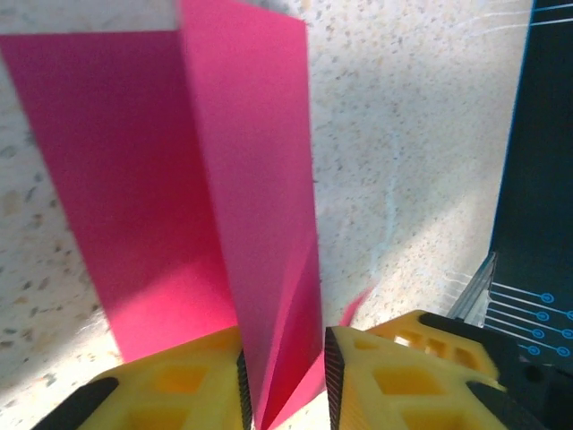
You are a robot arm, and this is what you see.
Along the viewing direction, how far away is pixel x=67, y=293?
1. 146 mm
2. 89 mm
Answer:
2
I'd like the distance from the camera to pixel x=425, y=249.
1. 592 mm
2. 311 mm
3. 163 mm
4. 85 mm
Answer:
2
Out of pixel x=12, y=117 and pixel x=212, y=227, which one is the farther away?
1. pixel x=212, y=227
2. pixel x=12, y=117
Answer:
1
